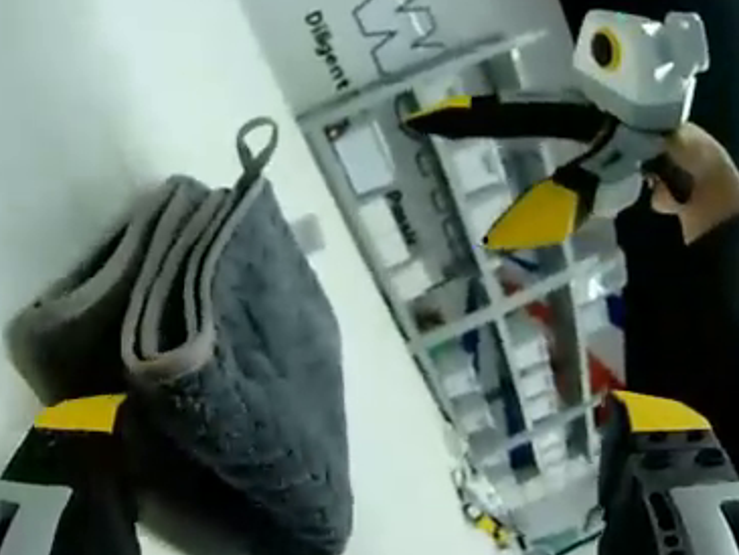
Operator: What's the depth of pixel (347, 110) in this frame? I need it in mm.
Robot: 2066 mm
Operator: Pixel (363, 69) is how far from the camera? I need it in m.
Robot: 2.517 m
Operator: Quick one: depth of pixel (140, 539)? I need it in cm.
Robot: 12.6 cm
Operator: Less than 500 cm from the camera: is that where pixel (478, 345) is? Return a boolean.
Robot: true
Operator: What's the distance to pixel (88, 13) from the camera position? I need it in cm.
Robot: 20.2 cm
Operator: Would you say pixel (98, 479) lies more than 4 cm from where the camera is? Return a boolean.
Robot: true
